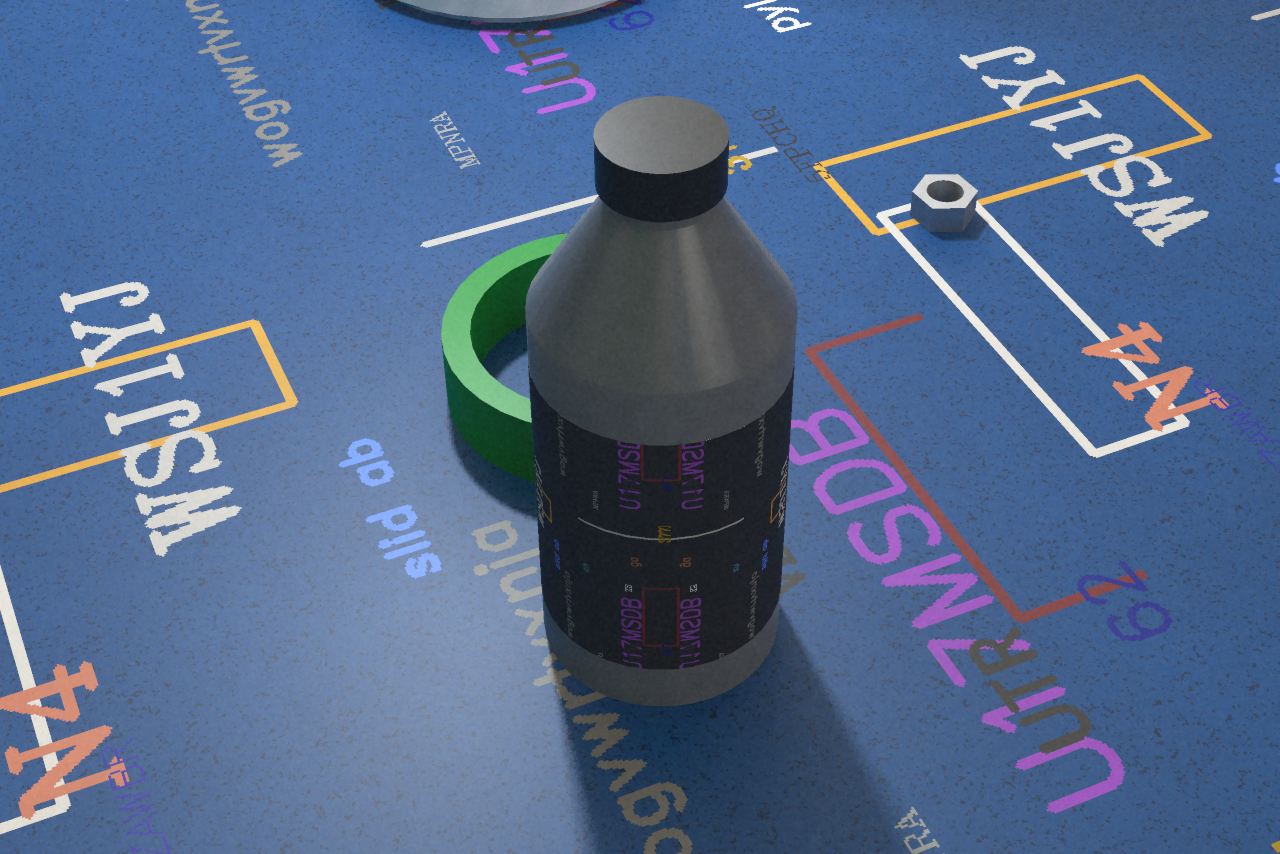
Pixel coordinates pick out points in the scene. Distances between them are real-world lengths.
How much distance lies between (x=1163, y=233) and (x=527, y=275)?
0.217 metres

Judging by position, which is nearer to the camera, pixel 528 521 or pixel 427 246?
pixel 528 521

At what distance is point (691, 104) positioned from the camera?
0.447 meters

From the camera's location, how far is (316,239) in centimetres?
67.1

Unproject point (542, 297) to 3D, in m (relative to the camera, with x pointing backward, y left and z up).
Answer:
(-0.463, 0.023, 0.030)

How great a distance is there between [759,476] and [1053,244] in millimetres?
229

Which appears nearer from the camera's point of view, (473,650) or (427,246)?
(473,650)

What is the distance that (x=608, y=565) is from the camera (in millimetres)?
490

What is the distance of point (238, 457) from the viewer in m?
0.594

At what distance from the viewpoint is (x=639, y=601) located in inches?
19.52

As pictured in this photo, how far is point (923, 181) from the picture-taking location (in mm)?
676

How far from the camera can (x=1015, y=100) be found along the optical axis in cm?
72.9

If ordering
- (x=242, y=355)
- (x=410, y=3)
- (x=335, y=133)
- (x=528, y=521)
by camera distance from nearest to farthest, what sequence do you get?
1. (x=528, y=521)
2. (x=242, y=355)
3. (x=335, y=133)
4. (x=410, y=3)

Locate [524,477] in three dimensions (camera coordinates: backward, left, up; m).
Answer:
(-0.586, 0.034, -0.015)

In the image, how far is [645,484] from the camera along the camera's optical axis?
467mm

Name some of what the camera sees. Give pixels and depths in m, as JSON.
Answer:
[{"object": "bottle", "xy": [661, 418], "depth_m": 0.453}]

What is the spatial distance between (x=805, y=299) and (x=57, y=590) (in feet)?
0.822

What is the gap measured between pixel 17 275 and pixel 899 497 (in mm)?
301
